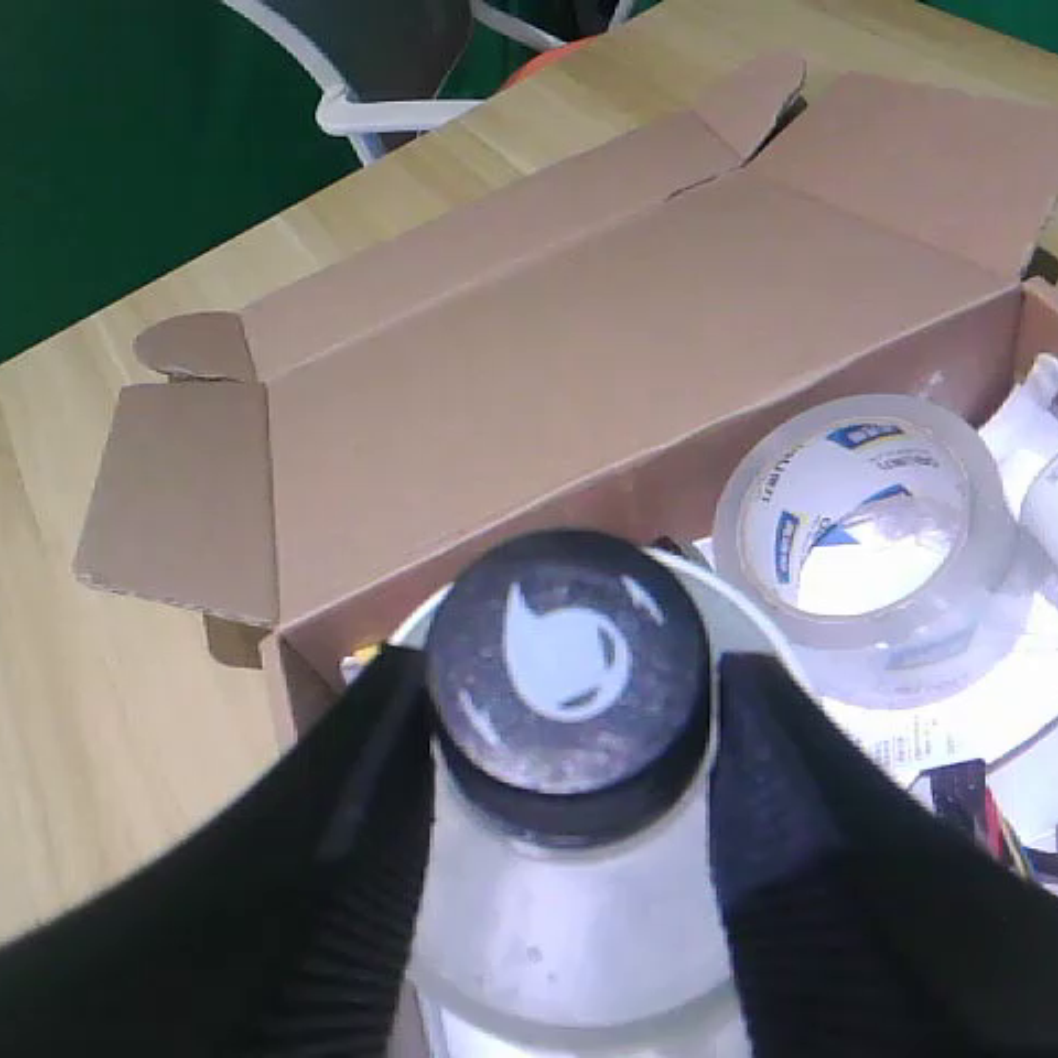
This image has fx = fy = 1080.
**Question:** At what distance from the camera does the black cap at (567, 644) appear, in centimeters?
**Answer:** Approximately 10.8 cm.

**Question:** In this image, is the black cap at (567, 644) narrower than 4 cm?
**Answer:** Yes

